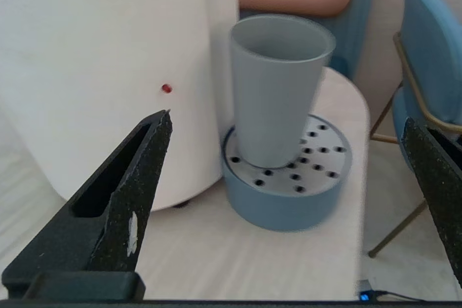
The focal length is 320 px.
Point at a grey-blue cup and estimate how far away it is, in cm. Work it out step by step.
Position in the image: (283, 45)
Edge pixels: (282, 15), (282, 166)
Span in pixels = 166 - 15 = 151 px
Real span ~ 13.1 cm
Distance = focal length * real span / span in pixels = 320 * 13.1 / 151 = 27.8 cm
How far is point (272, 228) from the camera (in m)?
0.288
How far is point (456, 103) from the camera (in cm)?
73.2
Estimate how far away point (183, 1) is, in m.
0.211
